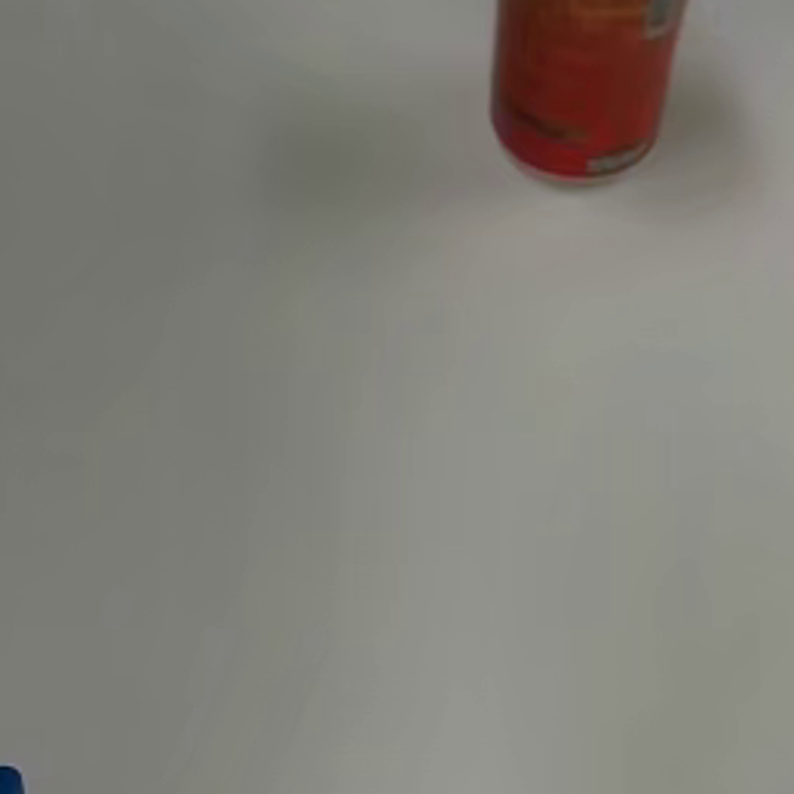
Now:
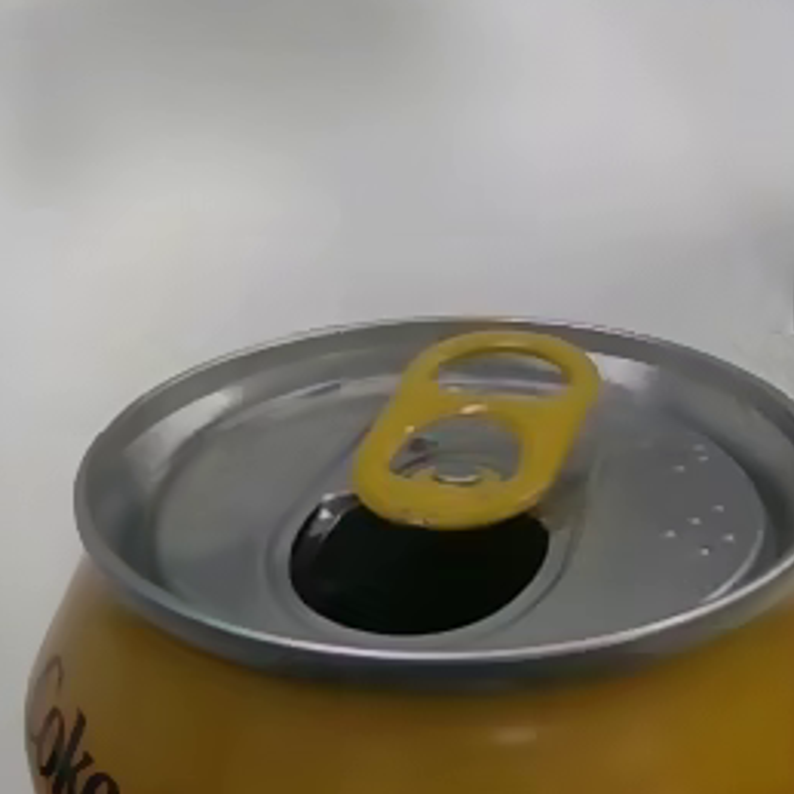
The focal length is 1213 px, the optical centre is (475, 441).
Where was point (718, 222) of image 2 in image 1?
out of view
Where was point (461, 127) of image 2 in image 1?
out of view
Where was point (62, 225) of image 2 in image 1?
out of view
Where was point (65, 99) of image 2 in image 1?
out of view
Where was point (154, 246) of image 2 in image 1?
out of view
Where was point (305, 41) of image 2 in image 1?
out of view
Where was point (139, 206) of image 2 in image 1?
out of view
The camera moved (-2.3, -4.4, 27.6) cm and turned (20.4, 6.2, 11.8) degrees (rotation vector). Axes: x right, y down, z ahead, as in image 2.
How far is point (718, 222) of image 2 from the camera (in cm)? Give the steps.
In image 1: out of view, so can't triangulate
Depth by eye ≈ 39.4 cm
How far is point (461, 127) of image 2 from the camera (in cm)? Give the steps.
In image 1: out of view, so can't triangulate
Depth by eye ≈ 44.7 cm
